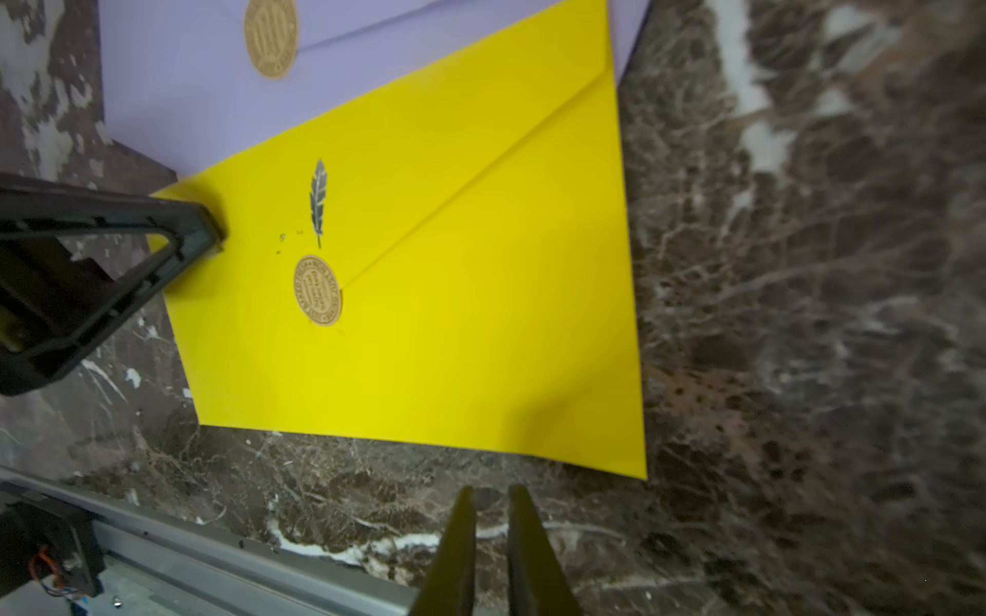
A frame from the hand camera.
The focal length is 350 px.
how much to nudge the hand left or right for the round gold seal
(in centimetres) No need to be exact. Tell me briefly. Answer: For the round gold seal: 7 centimetres left.
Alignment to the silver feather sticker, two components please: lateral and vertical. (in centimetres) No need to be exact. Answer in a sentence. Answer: You'd go 6 centimetres left and 6 centimetres up.
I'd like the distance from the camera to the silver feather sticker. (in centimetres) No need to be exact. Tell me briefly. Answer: Looks like 12 centimetres.
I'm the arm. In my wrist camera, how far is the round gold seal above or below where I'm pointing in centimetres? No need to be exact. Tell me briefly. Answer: 4 centimetres up in the tool frame.
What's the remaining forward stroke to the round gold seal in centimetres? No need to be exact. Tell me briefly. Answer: 6 centimetres in the pointing direction.
